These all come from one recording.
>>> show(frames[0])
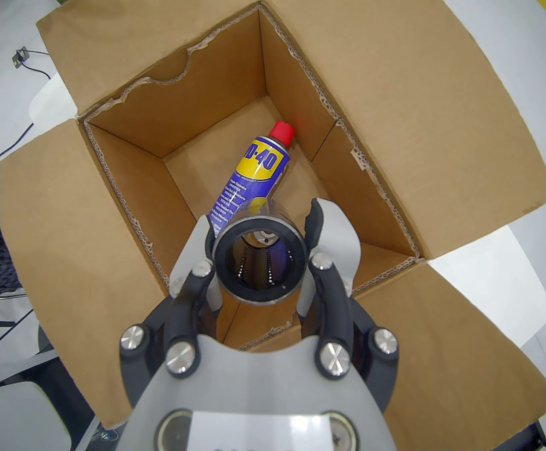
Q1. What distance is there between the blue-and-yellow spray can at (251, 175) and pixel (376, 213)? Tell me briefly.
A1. About 16.5 cm.

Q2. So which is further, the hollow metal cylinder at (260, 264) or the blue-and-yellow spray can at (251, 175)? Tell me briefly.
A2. The blue-and-yellow spray can lies farther out.

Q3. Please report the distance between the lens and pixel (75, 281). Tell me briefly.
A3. Looks like 18.8 cm.

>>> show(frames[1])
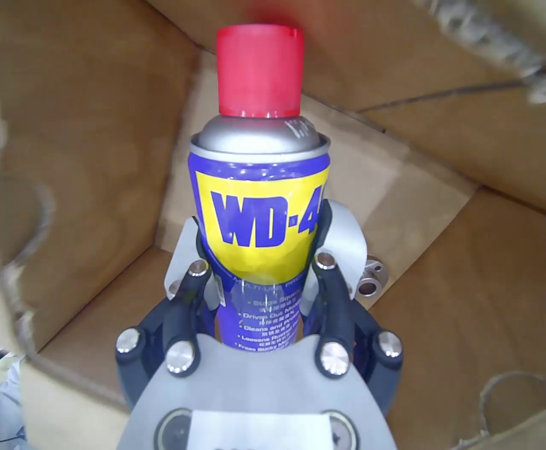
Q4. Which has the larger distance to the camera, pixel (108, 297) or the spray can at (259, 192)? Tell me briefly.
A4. Pixel (108, 297), it's more distant.

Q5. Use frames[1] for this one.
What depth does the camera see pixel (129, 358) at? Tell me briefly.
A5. 6.2 cm, roughly.

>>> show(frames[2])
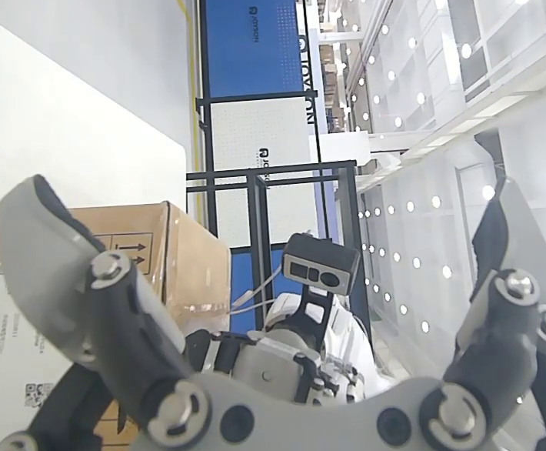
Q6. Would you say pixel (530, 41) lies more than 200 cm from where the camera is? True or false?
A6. True

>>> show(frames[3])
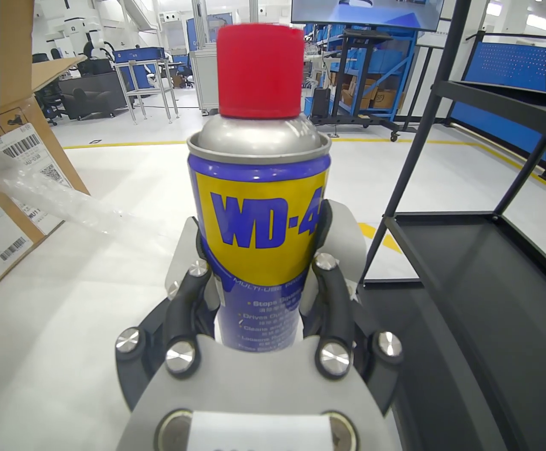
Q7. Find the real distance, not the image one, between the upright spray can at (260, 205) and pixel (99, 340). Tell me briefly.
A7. Roughly 20.8 cm in a straight line.

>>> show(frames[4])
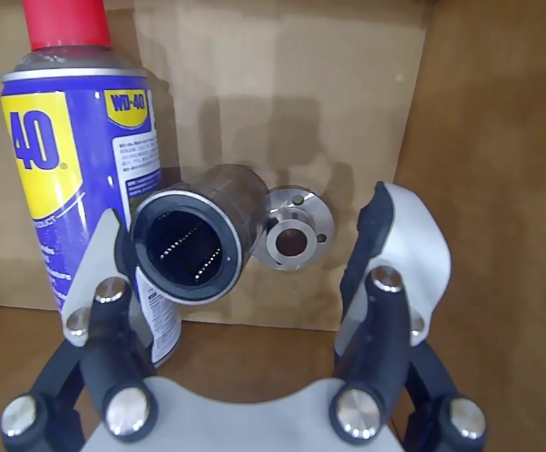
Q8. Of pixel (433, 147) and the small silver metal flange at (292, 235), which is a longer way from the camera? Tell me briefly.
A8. The small silver metal flange at (292, 235) is more distant.

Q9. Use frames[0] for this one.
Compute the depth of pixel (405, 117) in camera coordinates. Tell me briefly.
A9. Looks like 16.5 cm.

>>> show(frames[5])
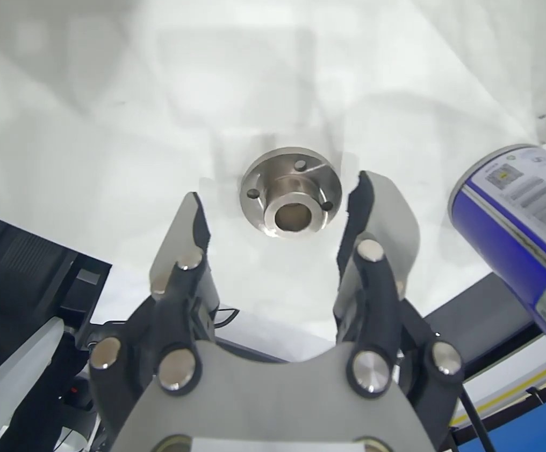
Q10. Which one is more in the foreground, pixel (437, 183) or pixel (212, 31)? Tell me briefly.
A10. Pixel (212, 31).

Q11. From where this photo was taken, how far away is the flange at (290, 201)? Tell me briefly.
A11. The flange at (290, 201) sits about 12.4 cm away.

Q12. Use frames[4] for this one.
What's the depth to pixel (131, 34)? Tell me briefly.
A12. Close to 14.8 cm.

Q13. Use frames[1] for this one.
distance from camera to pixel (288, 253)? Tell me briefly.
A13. Close to 9.0 cm.

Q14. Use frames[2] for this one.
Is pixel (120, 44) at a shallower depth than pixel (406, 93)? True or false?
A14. True

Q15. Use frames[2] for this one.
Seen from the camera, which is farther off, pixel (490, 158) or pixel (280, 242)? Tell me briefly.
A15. Pixel (490, 158) is farther.

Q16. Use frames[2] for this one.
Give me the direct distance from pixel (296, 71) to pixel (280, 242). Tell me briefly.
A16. I'd say 159.8 cm.

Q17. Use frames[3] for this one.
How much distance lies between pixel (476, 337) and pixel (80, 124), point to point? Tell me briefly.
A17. Roughly 491.2 cm in a straight line.

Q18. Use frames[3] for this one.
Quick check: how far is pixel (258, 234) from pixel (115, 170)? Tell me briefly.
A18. Estimated: 45.7 cm.

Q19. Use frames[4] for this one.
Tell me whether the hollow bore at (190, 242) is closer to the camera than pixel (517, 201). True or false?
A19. False

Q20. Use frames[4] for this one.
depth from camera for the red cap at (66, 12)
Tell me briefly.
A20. It's about 10.9 cm away.

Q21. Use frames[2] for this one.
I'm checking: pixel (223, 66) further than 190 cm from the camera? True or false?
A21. True

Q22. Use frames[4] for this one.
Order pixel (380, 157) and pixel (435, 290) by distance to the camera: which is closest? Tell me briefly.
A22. That would be pixel (435, 290).

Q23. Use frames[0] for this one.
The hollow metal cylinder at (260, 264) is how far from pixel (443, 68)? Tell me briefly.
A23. Roughly 21.8 cm.

